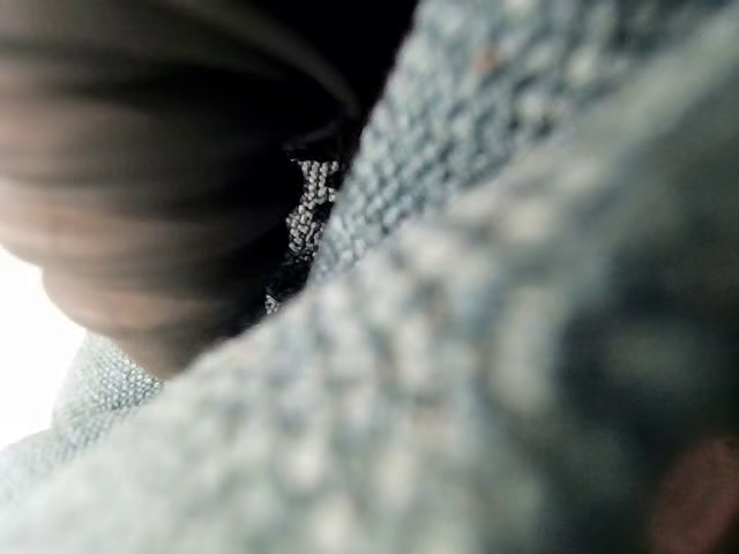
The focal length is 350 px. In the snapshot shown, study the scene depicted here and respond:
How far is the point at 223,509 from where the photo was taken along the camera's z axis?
43mm

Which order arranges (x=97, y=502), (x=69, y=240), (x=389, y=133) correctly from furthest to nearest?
1. (x=69, y=240)
2. (x=389, y=133)
3. (x=97, y=502)

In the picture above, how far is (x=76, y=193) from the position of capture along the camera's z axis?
7.9 centimetres

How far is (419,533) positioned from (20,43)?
0.109 m

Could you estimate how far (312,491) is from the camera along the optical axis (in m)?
0.043

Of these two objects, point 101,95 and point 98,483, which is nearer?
point 98,483

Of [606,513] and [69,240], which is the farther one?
[69,240]

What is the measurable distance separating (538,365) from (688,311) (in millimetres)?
18

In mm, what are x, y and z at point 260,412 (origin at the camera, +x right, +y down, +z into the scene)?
(-10, 12, 35)

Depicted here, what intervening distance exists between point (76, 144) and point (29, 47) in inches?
0.69

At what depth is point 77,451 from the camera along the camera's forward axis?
89mm

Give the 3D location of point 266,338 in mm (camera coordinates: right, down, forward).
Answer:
(-11, 6, 42)

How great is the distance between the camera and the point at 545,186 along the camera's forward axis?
0.118 ft

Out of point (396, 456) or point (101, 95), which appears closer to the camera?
point (396, 456)

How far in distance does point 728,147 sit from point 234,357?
63 millimetres

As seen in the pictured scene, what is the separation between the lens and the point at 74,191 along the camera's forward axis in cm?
7.8

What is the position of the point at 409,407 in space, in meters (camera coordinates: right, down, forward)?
(0.007, 0.016, 0.048)

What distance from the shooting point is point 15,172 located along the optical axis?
7.4 centimetres

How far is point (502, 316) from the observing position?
47 mm

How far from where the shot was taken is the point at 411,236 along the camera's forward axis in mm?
41

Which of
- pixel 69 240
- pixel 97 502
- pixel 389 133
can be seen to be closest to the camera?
pixel 97 502

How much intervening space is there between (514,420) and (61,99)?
10.1 cm
